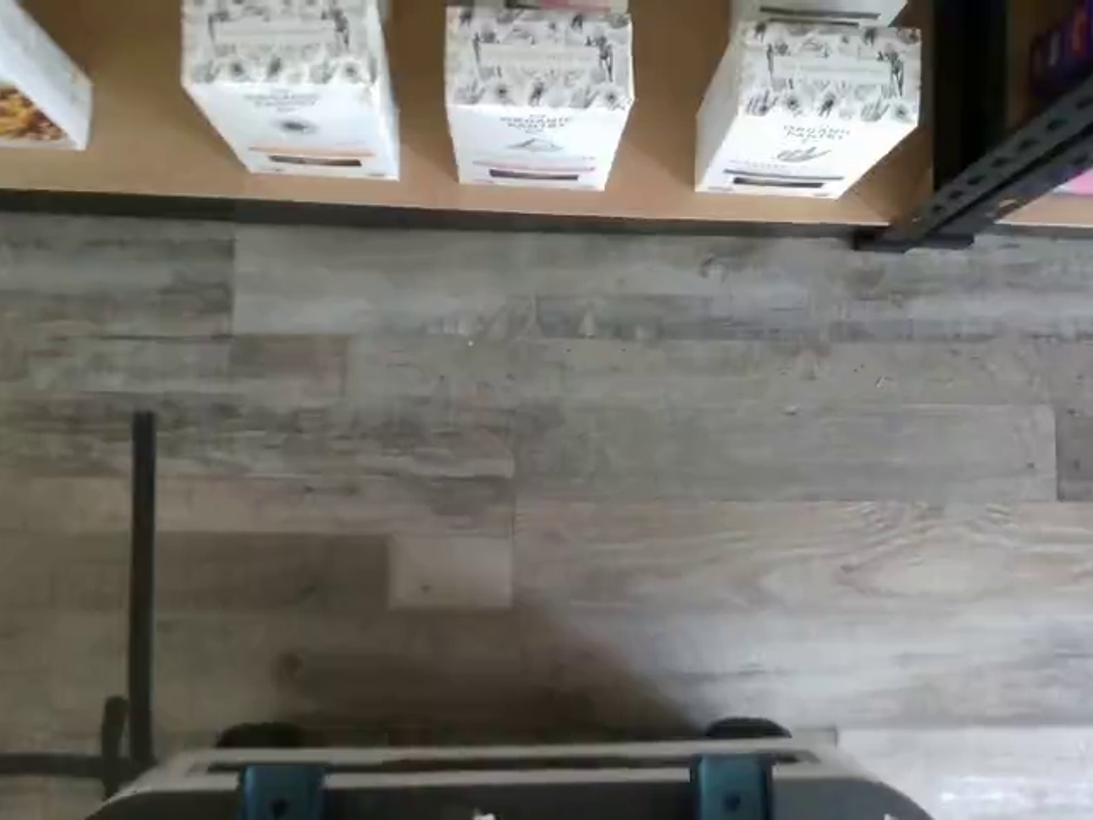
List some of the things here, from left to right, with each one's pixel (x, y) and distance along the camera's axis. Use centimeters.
- white food box: [45, 98]; 75.2 cm
- white food box: [291, 86]; 67.0 cm
- white food box: [535, 98]; 67.3 cm
- white food box: [789, 110]; 67.7 cm

